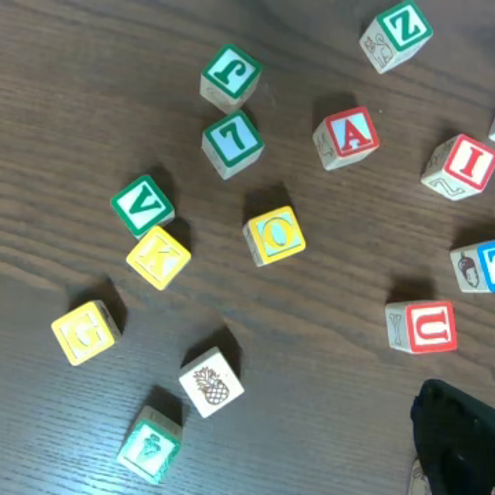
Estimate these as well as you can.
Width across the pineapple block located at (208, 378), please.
roughly 3.0 cm
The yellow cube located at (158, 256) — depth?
roughly 27.9 cm
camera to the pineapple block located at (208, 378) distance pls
roughly 27.2 cm
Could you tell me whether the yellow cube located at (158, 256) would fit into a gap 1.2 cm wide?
no
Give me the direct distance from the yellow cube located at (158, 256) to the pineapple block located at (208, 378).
roughly 8.1 cm
